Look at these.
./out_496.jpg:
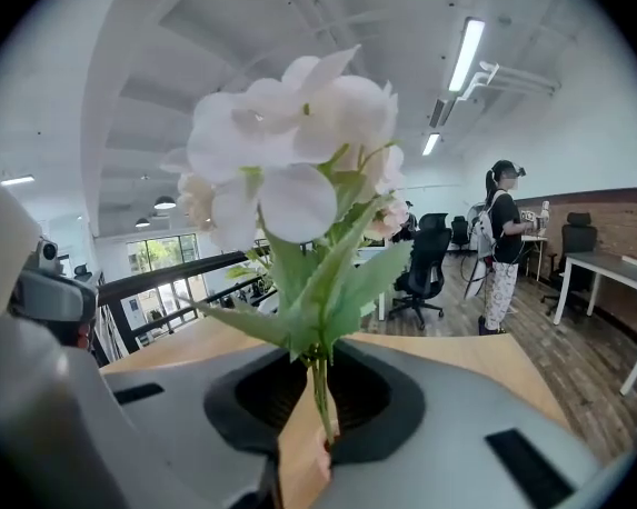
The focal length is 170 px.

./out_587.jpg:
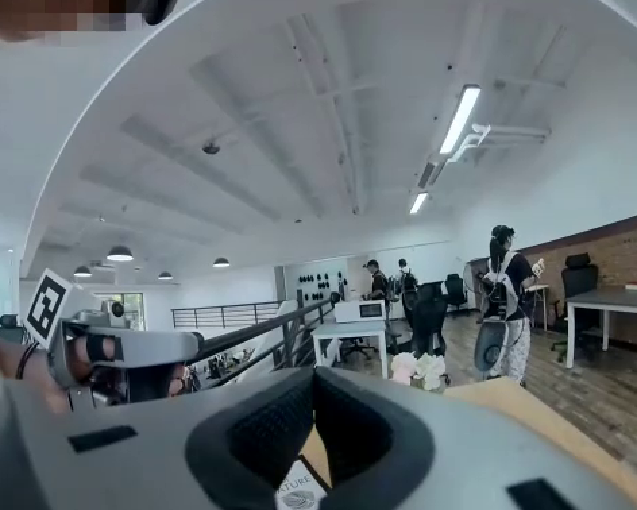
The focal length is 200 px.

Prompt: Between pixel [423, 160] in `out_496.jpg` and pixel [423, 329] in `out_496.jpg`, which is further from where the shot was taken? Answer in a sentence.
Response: In terms of distance to the camera, between pixel [423, 329] in `out_496.jpg` and pixel [423, 160] in `out_496.jpg` the larger belongs to pixel [423, 160] in `out_496.jpg`.

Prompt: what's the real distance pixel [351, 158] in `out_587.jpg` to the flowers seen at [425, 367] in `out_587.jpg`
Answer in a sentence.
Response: The distance of pixel [351, 158] in `out_587.jpg` from the flowers seen at [425, 367] in `out_587.jpg` is about 3.67m.

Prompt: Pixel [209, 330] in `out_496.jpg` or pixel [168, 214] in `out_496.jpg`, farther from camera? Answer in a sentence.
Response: Comparing pixel [209, 330] in `out_496.jpg` with pixel [168, 214] in `out_496.jpg`, the object at greater depth is pixel [168, 214] in `out_496.jpg`.

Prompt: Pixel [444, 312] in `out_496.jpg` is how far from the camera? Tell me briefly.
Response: In camera coordinates, pixel [444, 312] in `out_496.jpg` has a depth of 1.64m.

